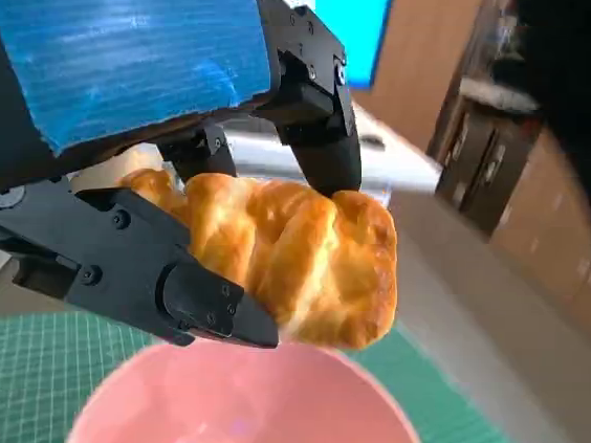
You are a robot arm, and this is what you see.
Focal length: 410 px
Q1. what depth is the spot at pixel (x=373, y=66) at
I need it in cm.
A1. About 110.1 cm from the camera.

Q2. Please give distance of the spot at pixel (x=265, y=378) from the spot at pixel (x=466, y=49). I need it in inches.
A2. Looks like 135.5 in.

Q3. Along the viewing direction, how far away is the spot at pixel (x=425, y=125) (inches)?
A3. That's 133.8 in.

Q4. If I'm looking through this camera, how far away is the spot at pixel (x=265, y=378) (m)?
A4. The camera is 0.321 m from the spot at pixel (x=265, y=378).

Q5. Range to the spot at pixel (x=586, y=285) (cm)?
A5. Close to 208.0 cm.

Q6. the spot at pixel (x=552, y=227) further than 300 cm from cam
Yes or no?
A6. no

